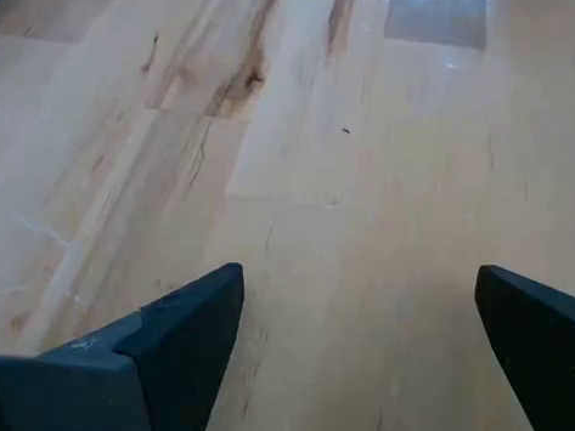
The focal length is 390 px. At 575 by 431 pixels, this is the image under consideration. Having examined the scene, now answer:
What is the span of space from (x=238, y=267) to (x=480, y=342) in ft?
0.229

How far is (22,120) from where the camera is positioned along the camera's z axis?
15.8 cm

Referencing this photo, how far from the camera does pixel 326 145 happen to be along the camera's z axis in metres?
0.140

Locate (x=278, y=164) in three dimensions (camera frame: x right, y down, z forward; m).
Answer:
(-0.003, -0.018, 0.138)

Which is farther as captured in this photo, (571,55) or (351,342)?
(571,55)

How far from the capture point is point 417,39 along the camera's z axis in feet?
0.540

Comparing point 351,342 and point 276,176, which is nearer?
point 351,342

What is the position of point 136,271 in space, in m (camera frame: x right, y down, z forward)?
(-0.045, 0.017, 0.123)

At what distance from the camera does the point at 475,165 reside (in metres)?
0.131

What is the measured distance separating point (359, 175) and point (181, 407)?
8.8 cm

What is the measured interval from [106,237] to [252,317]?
0.181 ft

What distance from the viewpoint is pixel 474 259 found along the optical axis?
11.5cm

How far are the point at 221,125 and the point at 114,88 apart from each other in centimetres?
5.0

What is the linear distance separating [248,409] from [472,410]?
0.057 m

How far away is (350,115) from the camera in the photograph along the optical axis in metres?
0.146

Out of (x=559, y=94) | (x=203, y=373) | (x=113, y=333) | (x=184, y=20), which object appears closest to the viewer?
(x=113, y=333)

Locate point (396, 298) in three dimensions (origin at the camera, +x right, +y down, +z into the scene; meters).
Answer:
(0.032, 0.024, 0.111)

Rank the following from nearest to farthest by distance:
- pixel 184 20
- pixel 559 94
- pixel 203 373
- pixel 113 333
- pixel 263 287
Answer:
pixel 113 333 → pixel 203 373 → pixel 263 287 → pixel 559 94 → pixel 184 20

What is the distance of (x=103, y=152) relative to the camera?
0.147 meters

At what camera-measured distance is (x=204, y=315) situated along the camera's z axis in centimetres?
8.8

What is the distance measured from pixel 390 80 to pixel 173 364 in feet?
0.424

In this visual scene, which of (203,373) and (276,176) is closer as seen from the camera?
(203,373)

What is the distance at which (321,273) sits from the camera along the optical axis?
11.7 cm
